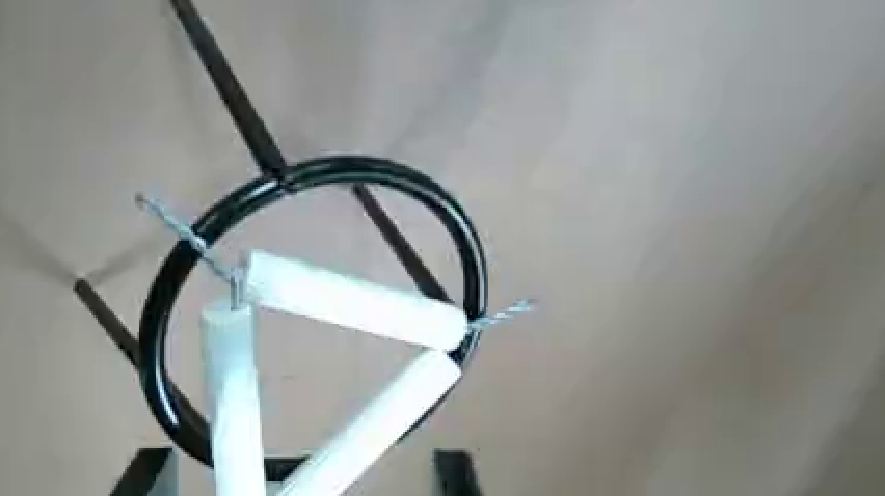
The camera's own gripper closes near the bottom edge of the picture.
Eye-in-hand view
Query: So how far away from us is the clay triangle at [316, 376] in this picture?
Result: 34.6 cm, roughly.
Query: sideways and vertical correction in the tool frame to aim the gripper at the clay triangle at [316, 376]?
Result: It's 0.9 cm left and 3.7 cm down in the gripper's frame.
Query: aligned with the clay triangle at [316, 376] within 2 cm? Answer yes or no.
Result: No
